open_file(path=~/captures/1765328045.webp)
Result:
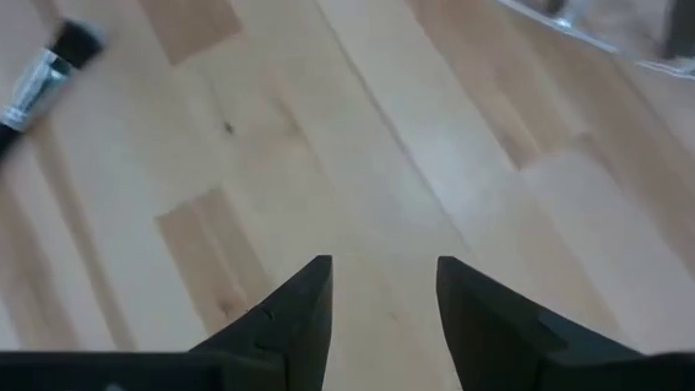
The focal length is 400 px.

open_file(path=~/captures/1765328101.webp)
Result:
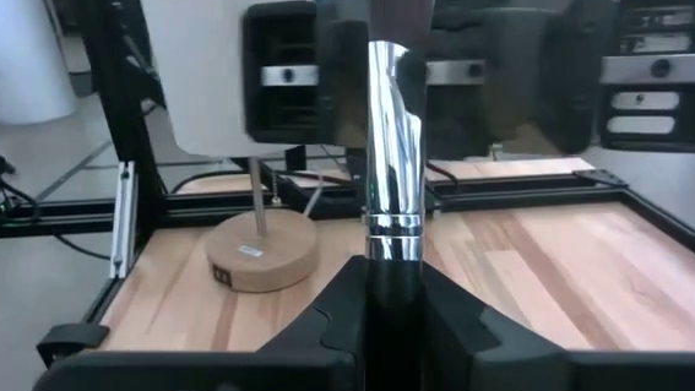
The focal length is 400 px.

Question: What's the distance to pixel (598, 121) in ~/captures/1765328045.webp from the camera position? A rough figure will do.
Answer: 21 centimetres

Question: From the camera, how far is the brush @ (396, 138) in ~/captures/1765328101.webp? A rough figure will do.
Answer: 8 centimetres

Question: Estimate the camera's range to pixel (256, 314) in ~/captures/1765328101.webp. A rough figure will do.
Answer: 42 centimetres

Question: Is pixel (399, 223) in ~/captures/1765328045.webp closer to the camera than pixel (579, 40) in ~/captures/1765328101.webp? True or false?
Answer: False

